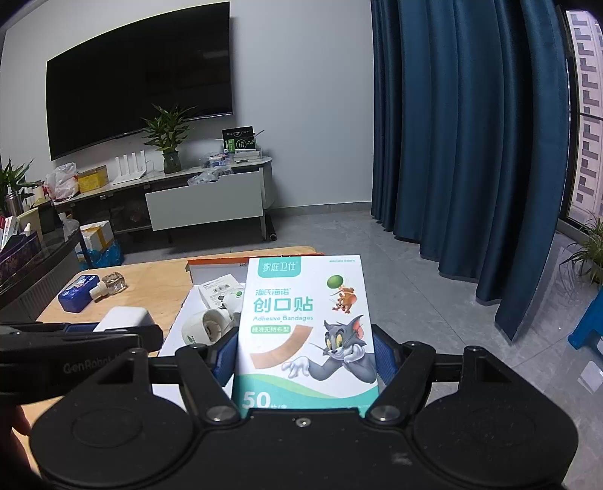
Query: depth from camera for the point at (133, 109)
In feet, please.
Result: about 4.3 ft
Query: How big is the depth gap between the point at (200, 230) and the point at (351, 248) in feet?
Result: about 0.9 ft
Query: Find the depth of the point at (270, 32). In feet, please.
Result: about 4.2 ft
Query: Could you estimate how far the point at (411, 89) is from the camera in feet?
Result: about 3.7 ft
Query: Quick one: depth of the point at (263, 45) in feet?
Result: about 4.3 ft
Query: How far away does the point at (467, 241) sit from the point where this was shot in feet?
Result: about 3.4 ft
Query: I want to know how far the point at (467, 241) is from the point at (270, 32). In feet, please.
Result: about 5.3 ft
